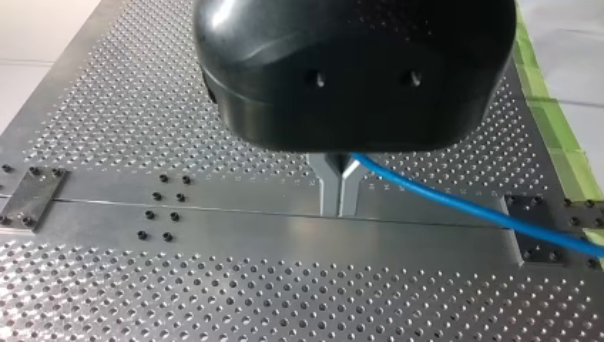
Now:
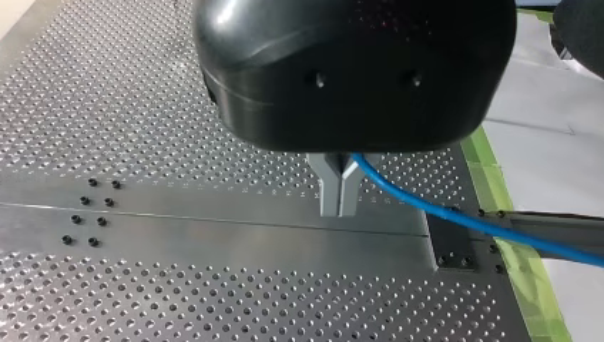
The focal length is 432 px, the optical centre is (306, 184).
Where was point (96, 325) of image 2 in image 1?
[174, 320]
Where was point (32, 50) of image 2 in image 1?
[98, 51]
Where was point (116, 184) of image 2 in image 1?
[186, 180]
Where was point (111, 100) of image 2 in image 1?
[176, 97]
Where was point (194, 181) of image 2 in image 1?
[260, 175]
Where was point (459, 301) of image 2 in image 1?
[549, 298]
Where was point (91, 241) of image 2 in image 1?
[166, 236]
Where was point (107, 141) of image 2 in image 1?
[175, 138]
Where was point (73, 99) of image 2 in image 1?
[139, 96]
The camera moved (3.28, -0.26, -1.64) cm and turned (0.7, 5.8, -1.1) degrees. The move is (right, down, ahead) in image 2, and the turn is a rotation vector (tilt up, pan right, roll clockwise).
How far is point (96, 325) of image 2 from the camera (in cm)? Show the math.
Same point in image 1: (174, 320)
Lens distortion: small
Without the rotation = (174, 320) rotated by (-0.7, -5.8, 1.1) degrees = (121, 328)
Parallax in x = 121 - 96 = 25 px
Pixels from centre = 121 - 306 = -185 px
Depth = (focal length × move right - pixels from centre × move ahead) / parallax = (432 × 3.28 - (-185) × (-1.64)) / 25 = (1416.96 - 303.4) / 25 = 1113.56 / 25 = 44.5 cm
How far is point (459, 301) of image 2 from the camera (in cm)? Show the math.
Same point in image 1: (549, 298)
Lens distortion: small
Without the rotation = (549, 298) rotated by (-0.7, -5.8, 1.1) degrees = (493, 302)
Parallax in x = 493 - 459 = 34 px
Pixels from centre = 493 - 306 = 187 px
Depth = (focal length × move right - pixels from centre × move ahead) / parallax = (432 × 3.28 - 187 × (-1.64)) / 34 = (1416.96 - (-306.68)) / 34 = 1723.64 / 34 = 50.7 cm
